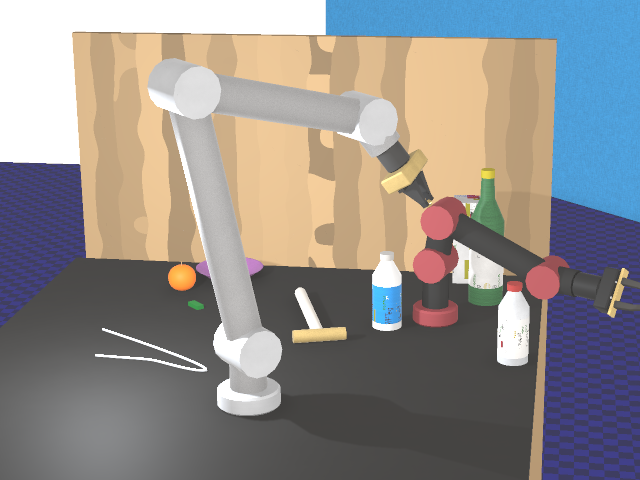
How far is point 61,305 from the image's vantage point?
10.592 feet

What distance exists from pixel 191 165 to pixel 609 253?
159.44 inches

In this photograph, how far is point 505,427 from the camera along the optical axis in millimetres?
2576

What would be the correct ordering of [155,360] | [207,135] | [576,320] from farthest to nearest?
[576,320], [155,360], [207,135]

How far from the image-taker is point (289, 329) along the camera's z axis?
3064mm

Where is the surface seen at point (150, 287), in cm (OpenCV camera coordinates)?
(-39.2, 11.0, 334.0)

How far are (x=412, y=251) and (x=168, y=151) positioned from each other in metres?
0.648

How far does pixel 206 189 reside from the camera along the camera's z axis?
2494 millimetres

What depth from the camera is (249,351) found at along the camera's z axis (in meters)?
2.602

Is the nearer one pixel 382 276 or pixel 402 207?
pixel 382 276

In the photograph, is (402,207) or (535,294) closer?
(535,294)

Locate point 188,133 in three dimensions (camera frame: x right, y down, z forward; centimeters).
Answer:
(-22.3, -18.1, 245.3)

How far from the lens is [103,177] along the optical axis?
3603mm

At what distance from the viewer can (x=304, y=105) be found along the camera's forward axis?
102.57 inches

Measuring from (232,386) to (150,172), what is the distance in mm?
1050

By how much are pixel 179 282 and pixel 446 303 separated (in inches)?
24.60

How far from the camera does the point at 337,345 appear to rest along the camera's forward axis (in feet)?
9.749

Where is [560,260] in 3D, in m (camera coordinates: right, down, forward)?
(0.507, 0.043, 3.045)

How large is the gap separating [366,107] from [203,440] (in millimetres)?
686

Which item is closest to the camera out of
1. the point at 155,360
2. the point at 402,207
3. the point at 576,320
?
the point at 155,360

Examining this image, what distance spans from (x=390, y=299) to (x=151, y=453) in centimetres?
73.4

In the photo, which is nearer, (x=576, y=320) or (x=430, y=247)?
(x=430, y=247)

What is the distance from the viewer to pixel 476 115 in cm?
339.7
